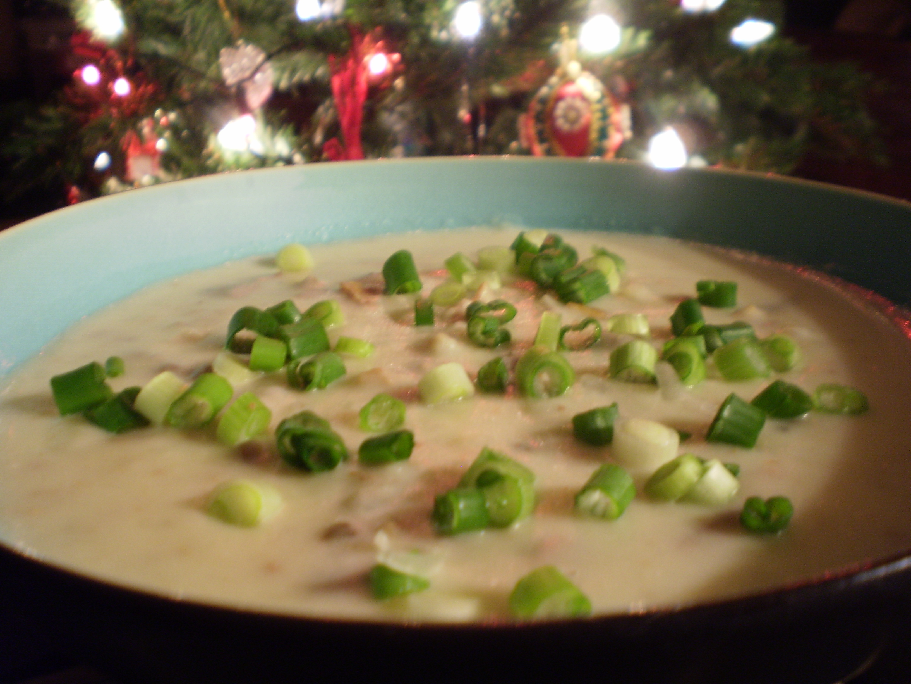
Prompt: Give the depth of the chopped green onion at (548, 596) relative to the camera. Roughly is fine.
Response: 15 centimeters

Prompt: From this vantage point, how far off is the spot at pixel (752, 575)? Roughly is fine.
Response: 16 centimeters

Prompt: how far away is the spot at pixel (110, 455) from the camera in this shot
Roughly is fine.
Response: 19 centimeters

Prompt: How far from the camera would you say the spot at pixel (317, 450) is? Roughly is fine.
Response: 18 centimeters

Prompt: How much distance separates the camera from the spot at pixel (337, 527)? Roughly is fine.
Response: 17 centimeters

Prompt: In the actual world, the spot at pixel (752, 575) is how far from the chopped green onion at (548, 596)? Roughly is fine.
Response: 3 centimeters

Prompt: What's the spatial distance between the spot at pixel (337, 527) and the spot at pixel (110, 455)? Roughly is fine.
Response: 5 centimeters

